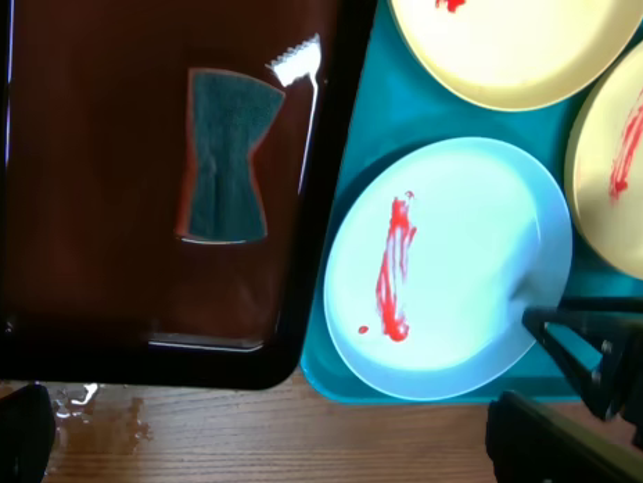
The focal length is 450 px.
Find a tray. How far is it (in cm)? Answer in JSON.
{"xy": [410, 115], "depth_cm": 28.9}
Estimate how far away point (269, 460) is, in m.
0.34
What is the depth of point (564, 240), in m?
0.33
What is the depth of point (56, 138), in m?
0.24
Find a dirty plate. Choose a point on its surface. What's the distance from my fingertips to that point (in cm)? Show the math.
Where the fingertips would meet: at (269, 410), depth ≈ 9.5 cm
Dirty plate: at (451, 254), depth ≈ 32.0 cm
Forward = object depth - fingertip depth = 32.0 - 9.5 = 22.5 cm
Right of the fingertips ≈ 12.7 cm
Down from the fingertips ≈ -3.1 cm
Total distance = √(forward² + right² + down²) = √(22.5² + 12.7² + (-3.1)²) = 26.0 cm
